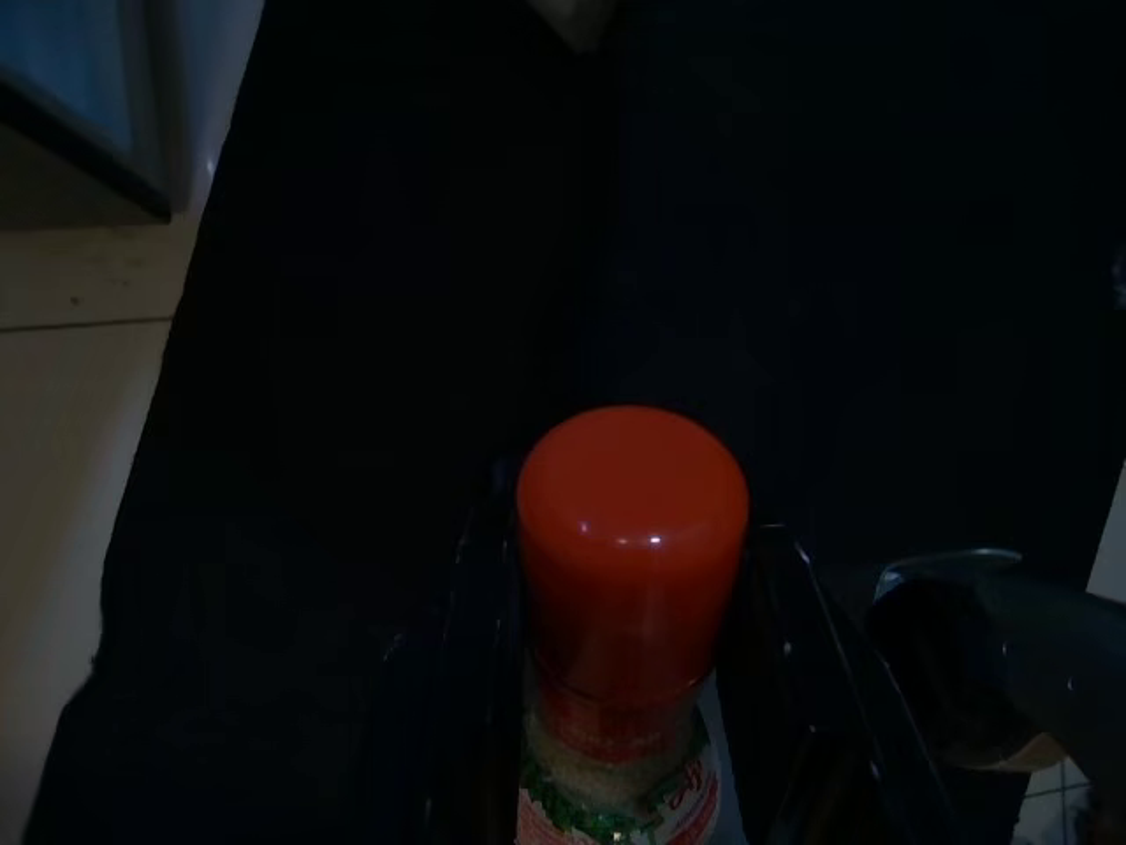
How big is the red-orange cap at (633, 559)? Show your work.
True size ~ 3.5 cm
Edges: (633, 407), (633, 705)
Apparent size = 705 - 407 = 298 px
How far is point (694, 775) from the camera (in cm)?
9.9
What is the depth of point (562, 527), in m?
0.07
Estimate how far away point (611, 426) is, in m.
0.08
